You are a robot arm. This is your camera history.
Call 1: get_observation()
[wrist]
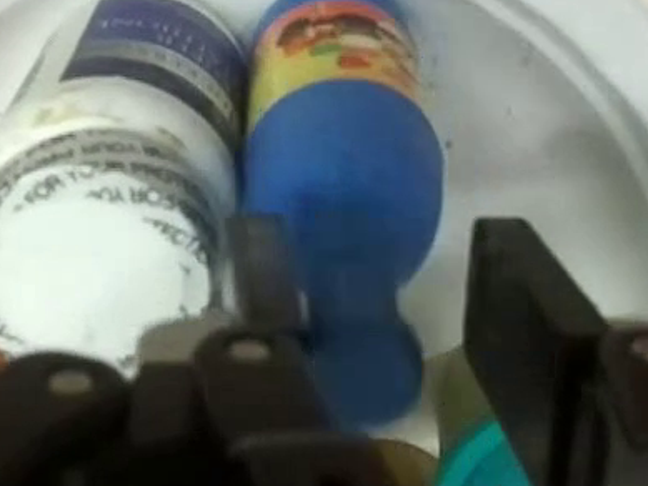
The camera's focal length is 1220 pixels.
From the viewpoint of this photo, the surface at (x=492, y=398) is 167 mm away.
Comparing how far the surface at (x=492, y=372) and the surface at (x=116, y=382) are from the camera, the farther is the surface at (x=492, y=372).
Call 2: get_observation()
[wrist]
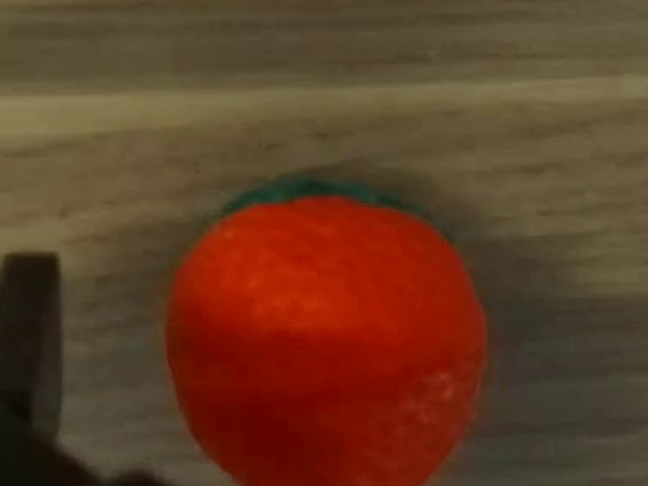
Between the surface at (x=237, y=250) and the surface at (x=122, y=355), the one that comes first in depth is the surface at (x=237, y=250).
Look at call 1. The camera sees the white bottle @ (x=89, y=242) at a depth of 180 mm.
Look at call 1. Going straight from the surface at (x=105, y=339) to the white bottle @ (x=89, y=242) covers 17 mm.
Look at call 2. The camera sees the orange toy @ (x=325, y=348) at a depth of 158 mm.
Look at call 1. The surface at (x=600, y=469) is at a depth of 134 mm.
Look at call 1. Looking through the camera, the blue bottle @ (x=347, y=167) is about 186 mm away.
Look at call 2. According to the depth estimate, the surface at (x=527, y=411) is 213 mm from the camera.
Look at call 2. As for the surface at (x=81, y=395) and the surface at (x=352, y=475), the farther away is the surface at (x=81, y=395).
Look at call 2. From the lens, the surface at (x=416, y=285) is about 163 mm away.
